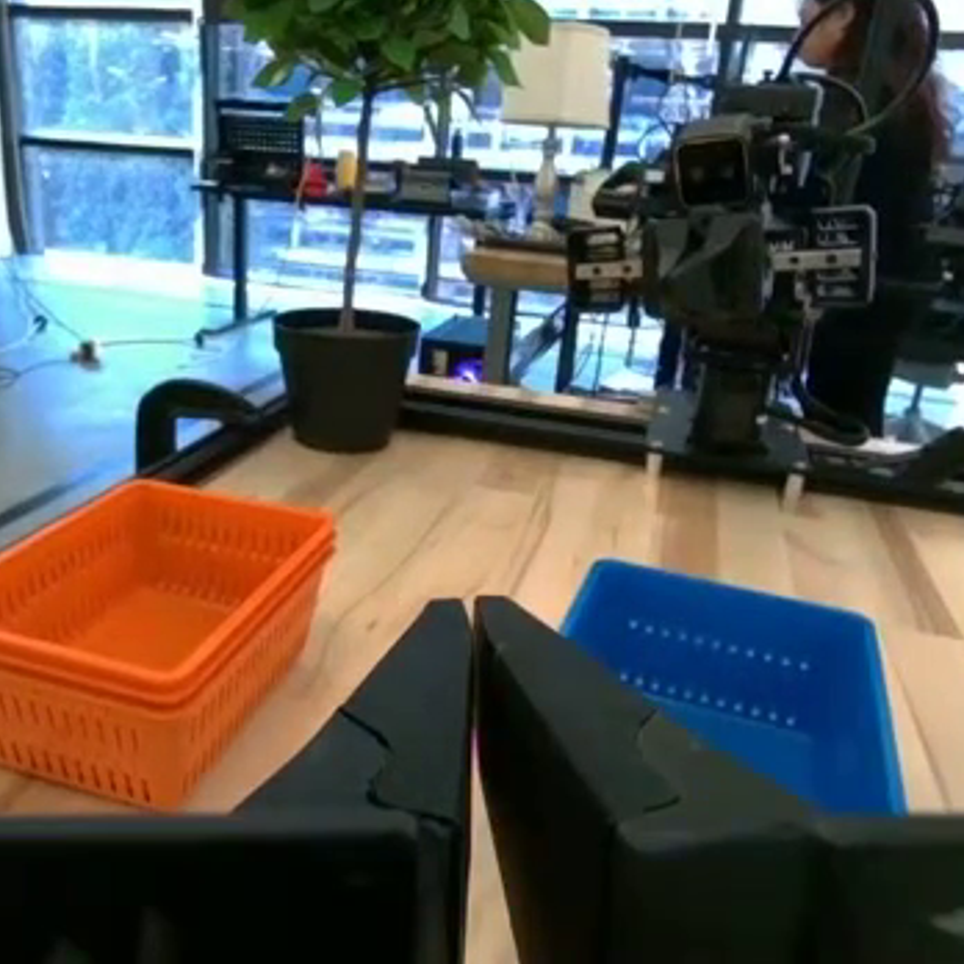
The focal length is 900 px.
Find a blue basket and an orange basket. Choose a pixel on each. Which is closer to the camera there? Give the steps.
Blue basket: pixel (754, 663), depth ~ 37.9 cm
Orange basket: pixel (159, 560), depth ~ 46.0 cm
Compare the depths: 37.9 < 46.0
Answer: blue basket
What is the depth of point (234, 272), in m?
5.080
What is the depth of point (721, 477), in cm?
72.4
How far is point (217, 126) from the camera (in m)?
4.725
